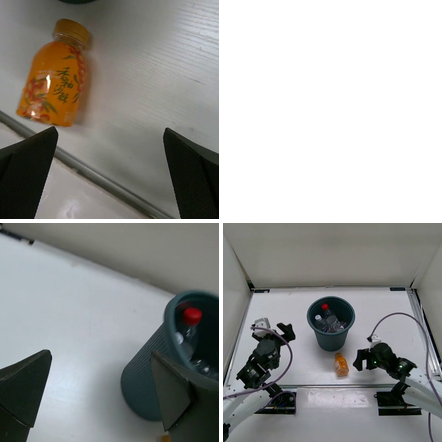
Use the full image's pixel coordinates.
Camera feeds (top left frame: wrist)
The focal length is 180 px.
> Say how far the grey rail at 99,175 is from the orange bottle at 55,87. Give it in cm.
~13.0 centimetres.
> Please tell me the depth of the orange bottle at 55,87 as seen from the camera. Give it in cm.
~18.0 centimetres.
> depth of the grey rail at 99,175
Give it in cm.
~23.5 centimetres.
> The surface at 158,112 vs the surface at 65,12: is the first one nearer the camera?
Yes.
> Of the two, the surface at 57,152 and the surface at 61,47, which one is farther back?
The surface at 57,152.
